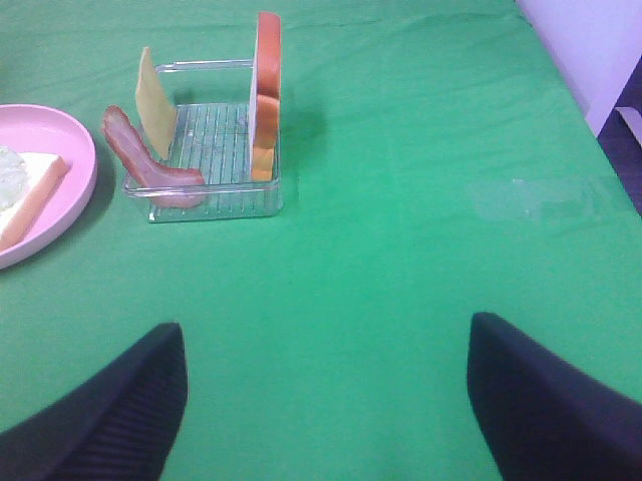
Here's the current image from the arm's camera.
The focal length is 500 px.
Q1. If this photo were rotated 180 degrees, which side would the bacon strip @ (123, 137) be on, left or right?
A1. right

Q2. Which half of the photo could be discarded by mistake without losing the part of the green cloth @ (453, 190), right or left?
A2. left

